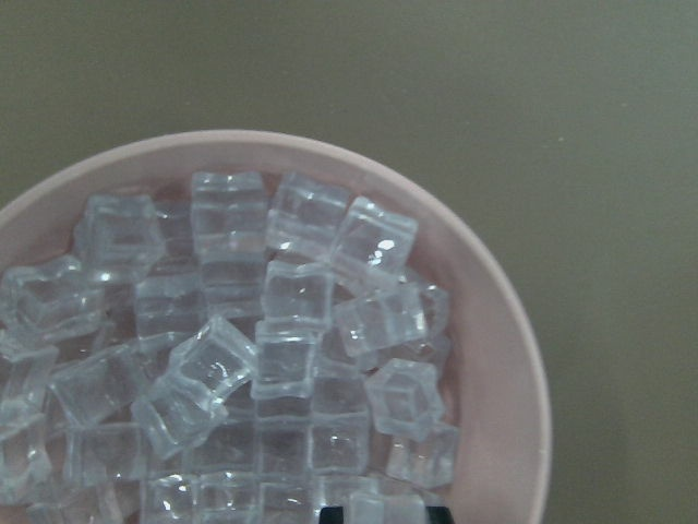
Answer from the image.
- estimated width of the ice @ (406, 401): 1.0 inches
- viewer distance to the ice @ (406, 401): 7.4 inches
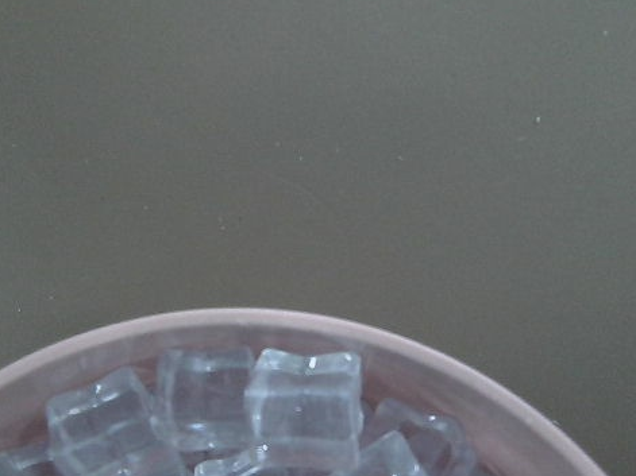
- viewer distance to the ice @ (300, 398): 5.5 inches
